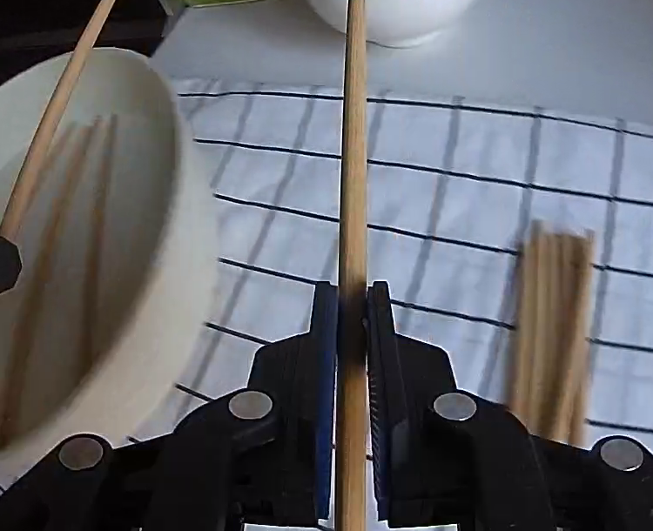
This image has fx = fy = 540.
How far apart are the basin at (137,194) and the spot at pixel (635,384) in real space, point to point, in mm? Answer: 298 mm
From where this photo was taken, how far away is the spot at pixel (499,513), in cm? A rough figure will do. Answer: 6 cm
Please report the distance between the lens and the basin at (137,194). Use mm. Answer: 320 mm
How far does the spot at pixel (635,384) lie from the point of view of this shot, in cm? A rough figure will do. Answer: 22 cm
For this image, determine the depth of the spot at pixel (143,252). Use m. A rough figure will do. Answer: 0.30 m
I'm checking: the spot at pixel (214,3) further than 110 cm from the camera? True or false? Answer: false
